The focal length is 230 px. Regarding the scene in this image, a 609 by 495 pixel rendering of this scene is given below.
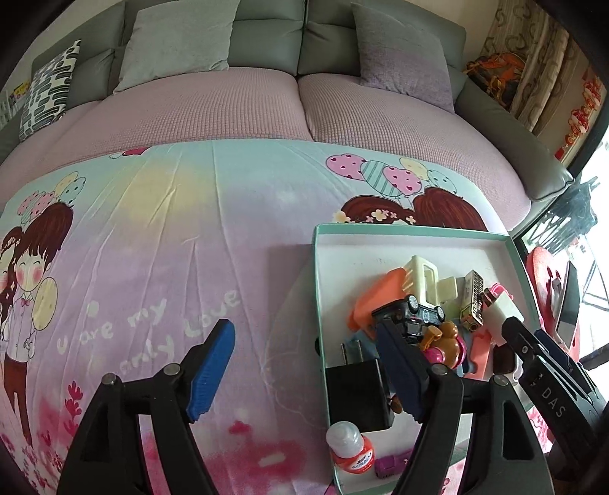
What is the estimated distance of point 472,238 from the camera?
23.8cm

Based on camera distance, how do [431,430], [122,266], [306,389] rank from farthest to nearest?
[122,266]
[306,389]
[431,430]

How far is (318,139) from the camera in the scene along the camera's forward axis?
399mm

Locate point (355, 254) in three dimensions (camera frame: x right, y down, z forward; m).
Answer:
(0.051, -0.008, 0.225)

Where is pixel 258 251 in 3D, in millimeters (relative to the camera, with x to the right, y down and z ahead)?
(-42, -10, 214)

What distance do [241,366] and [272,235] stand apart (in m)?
0.124

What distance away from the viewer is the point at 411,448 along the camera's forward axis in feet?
0.455

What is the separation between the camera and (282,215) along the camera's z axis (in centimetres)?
23.8

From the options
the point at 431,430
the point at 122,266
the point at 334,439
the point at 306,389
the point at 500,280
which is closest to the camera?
the point at 431,430

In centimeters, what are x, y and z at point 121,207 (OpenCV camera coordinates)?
(-21.8, -6.6, 21.3)

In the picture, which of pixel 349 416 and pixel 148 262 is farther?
pixel 148 262

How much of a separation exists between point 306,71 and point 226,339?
0.920 m

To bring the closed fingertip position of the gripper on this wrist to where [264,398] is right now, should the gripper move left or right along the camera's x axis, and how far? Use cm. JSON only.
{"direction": "left", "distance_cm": 2.9}

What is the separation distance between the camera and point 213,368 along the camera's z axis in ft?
0.272

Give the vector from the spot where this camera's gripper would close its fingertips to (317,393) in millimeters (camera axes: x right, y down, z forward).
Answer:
(11, 67, 31)

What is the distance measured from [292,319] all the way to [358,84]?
2.374 feet

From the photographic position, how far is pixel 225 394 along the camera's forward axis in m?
0.150

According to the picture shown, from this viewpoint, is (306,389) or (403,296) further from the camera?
(403,296)

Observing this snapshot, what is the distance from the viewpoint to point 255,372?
0.163 meters

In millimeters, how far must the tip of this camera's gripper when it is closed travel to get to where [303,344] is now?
58

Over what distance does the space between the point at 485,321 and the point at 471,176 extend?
1.414ft

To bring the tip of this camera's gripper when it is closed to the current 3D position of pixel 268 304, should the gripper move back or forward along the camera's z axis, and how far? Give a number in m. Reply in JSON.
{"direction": "forward", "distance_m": 0.061}

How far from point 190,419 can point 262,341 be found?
11.9 centimetres

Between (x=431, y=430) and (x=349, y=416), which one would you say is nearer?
(x=431, y=430)

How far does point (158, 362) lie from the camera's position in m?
0.152

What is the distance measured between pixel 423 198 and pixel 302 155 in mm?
180

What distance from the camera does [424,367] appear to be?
0.073m
